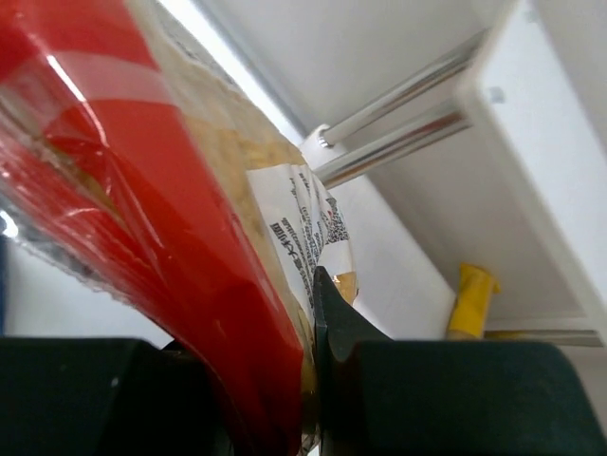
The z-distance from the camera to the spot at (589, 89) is 15.8 in.
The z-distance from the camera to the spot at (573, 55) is 15.2 in.
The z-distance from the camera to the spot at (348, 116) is 20.4 in.
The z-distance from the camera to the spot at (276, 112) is 23.1 in.
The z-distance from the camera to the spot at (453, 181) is 22.4 in.
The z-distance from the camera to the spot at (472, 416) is 1.2 in.
